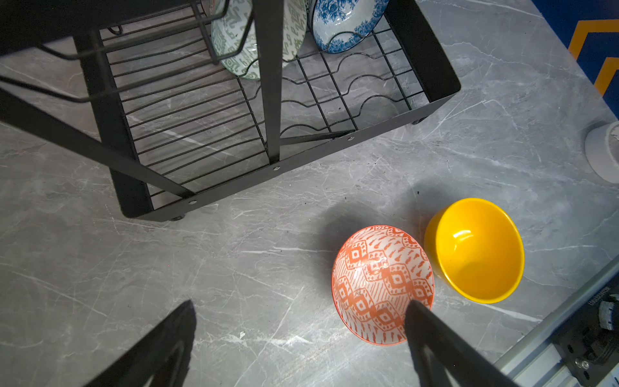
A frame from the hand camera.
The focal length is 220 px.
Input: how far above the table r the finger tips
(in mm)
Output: 193 mm
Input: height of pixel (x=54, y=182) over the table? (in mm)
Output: 0 mm
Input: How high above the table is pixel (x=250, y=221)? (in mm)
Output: 0 mm
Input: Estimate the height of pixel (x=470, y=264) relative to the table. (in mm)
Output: 15 mm
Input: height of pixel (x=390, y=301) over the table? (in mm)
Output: 19 mm
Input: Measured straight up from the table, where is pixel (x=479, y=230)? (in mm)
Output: 30 mm
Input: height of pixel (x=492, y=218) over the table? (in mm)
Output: 48 mm
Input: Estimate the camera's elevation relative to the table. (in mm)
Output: 294 mm
